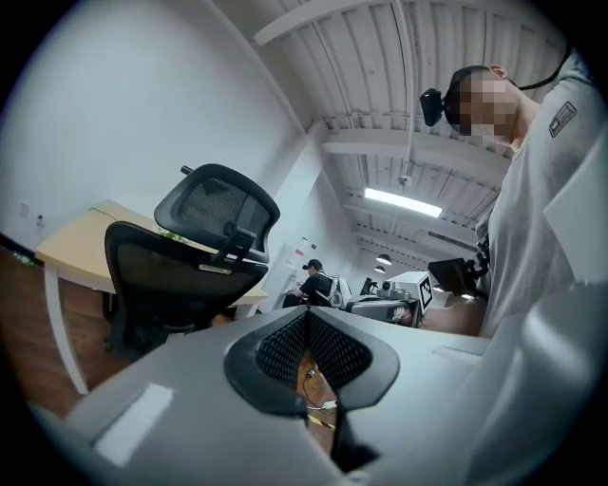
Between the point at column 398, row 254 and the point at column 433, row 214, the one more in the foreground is the point at column 433, row 214.
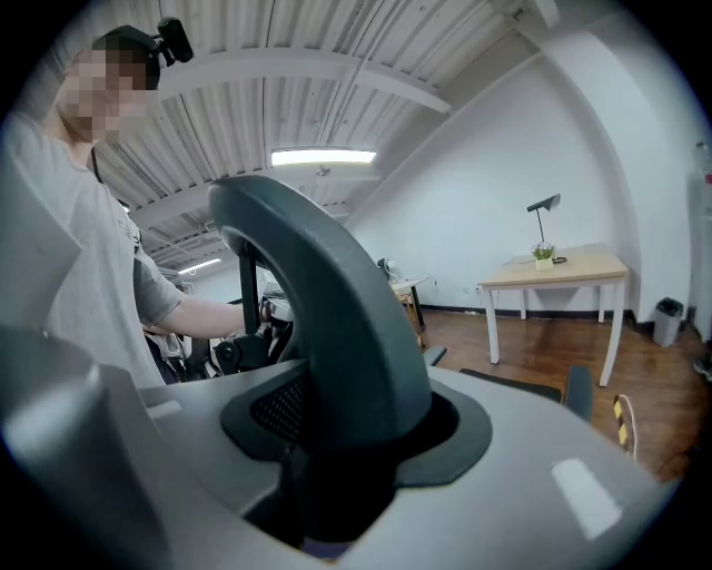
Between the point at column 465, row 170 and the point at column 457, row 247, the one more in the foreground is the point at column 465, row 170.
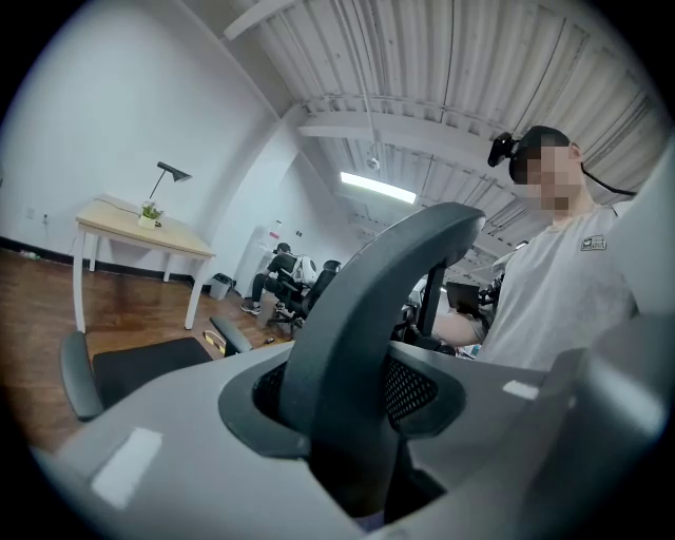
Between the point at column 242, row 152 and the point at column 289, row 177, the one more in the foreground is the point at column 242, row 152.
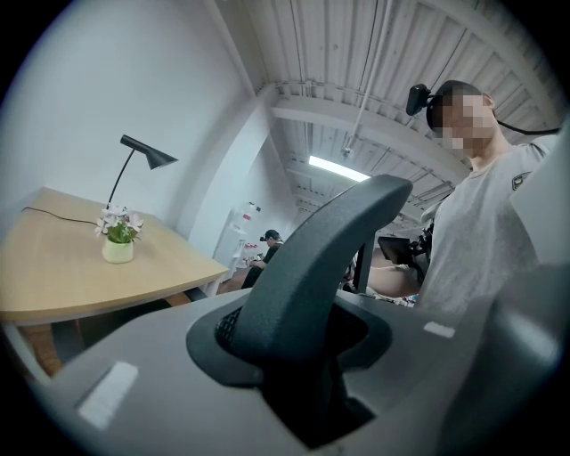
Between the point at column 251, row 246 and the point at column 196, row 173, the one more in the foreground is the point at column 196, row 173.
